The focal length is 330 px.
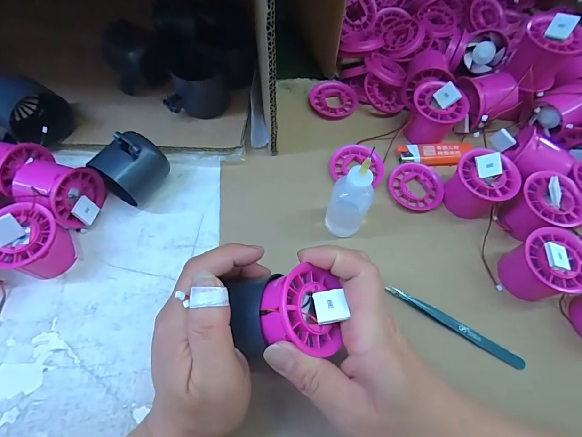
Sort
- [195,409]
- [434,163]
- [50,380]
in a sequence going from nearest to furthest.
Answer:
[195,409]
[50,380]
[434,163]

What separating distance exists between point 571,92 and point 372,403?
386mm

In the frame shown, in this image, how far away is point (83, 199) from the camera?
0.310 meters

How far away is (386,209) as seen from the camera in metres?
0.337

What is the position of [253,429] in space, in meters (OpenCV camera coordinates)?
(-0.028, 0.159, 0.251)

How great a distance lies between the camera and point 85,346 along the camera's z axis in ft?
0.925

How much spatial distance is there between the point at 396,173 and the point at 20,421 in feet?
1.278

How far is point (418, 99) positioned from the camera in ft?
1.140

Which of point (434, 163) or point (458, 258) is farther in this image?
point (434, 163)

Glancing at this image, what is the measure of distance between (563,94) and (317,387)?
39.2cm

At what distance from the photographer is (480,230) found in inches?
12.84

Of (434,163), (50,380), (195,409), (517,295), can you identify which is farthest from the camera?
(434,163)

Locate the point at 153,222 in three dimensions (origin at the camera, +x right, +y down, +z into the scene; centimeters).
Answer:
(-13.7, 0.4, 33.3)

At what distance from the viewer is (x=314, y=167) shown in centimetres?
37.1

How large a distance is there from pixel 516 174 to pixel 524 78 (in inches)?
4.20

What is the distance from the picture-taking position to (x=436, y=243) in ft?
1.061

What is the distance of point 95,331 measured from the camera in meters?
0.287

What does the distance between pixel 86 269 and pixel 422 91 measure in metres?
0.379

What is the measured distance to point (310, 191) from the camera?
1.194 ft

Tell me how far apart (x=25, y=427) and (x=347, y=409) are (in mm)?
248

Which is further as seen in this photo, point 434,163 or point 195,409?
point 434,163

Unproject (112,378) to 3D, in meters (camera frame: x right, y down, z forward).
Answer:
(-0.144, 0.129, 0.271)

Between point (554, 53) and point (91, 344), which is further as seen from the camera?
point (554, 53)
